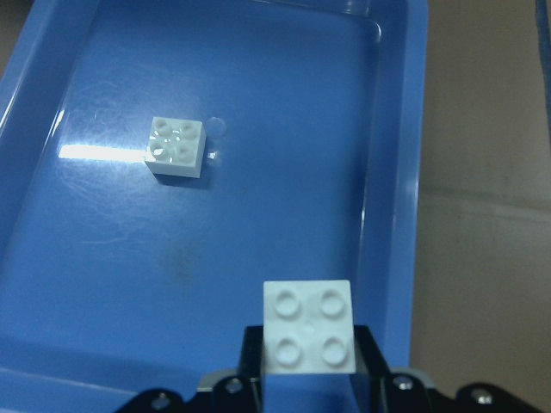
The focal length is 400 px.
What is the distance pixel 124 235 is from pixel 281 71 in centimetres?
15.9

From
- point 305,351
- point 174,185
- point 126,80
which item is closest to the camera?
point 305,351

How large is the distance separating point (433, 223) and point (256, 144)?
0.424 ft

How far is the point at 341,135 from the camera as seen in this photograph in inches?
10.95

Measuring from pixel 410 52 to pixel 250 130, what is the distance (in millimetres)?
120

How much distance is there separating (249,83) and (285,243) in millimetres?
120

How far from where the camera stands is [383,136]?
26.6cm

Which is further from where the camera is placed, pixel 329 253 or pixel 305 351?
pixel 329 253

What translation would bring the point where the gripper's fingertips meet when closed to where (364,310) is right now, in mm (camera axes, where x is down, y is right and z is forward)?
(4, 39, 79)

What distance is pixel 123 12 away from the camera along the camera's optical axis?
0.301m

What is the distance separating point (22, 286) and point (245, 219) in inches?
5.51

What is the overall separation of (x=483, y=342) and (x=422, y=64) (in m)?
0.181

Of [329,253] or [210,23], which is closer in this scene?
[329,253]

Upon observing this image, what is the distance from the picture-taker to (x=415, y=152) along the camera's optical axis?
0.244m

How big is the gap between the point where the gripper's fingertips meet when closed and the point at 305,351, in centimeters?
2.6

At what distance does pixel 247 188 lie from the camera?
26.3 cm

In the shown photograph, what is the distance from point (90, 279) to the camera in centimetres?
24.2

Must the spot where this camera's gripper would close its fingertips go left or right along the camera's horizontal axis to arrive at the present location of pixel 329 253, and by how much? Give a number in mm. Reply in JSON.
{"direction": "right", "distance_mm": 20}

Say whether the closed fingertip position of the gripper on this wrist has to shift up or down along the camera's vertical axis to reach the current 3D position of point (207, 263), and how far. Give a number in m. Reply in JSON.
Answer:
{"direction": "up", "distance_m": 0.023}

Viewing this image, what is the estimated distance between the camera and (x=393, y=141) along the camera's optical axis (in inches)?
9.98

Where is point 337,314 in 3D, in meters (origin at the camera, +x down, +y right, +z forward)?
(0.039, 0.020, 0.140)

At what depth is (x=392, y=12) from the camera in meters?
0.294

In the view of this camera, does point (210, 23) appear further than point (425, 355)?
Yes

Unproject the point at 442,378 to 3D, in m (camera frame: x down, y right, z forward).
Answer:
(0.103, 0.096, 0.235)

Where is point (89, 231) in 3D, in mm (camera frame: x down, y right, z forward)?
(17, -121, 250)

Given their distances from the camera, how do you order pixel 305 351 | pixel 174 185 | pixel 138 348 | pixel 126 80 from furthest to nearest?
pixel 126 80
pixel 174 185
pixel 138 348
pixel 305 351

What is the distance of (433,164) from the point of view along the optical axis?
0.276m
